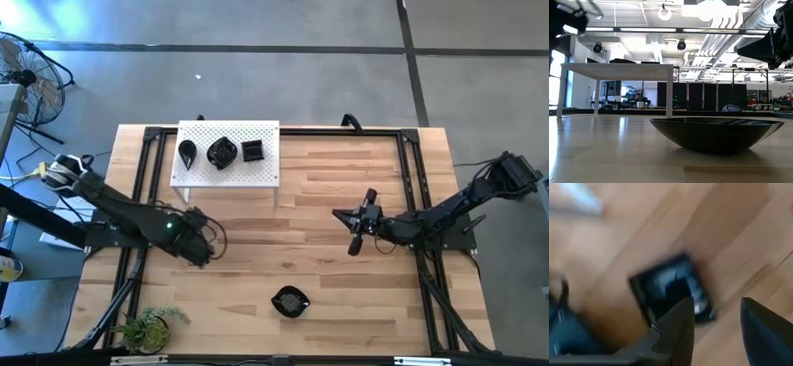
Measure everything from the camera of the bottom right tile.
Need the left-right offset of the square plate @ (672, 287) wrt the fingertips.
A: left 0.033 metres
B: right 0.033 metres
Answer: A: left 0.033 metres
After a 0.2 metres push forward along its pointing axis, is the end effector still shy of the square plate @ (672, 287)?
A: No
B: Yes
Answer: A: No
